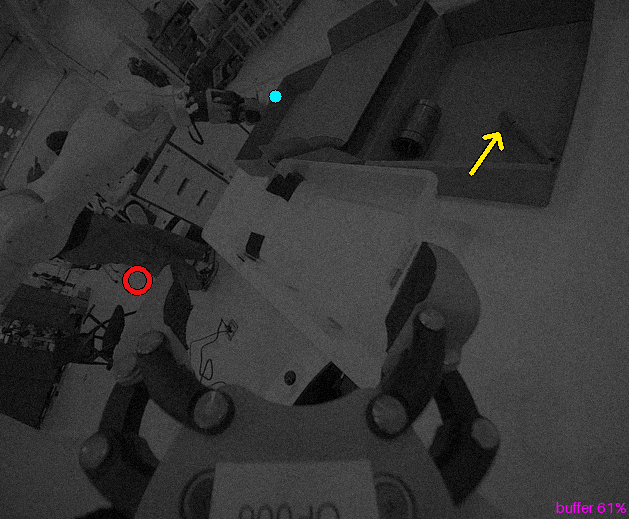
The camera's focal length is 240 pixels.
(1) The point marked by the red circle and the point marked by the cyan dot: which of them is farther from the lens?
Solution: The point marked by the red circle.
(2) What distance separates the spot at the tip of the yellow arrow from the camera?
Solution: 29.8 cm.
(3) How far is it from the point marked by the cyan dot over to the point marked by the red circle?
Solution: 362.8 cm.
